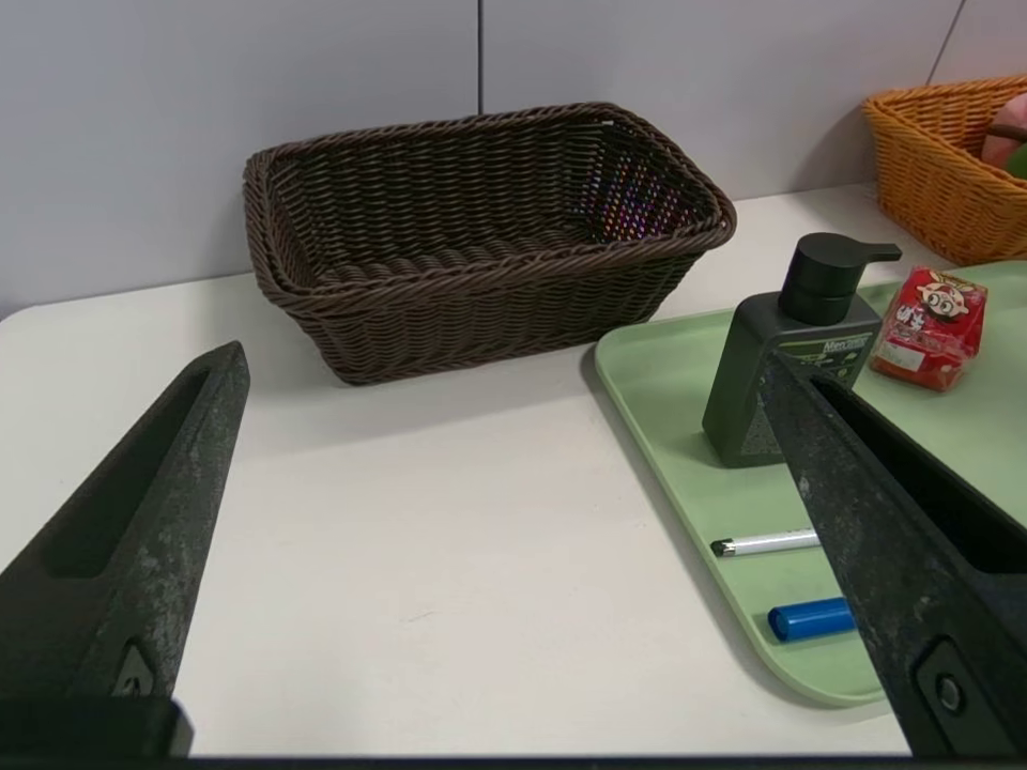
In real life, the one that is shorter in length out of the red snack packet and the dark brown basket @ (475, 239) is the red snack packet.
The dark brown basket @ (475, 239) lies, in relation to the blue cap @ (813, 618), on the left side of it in the image.
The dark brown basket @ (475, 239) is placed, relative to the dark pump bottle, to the left in this shot.
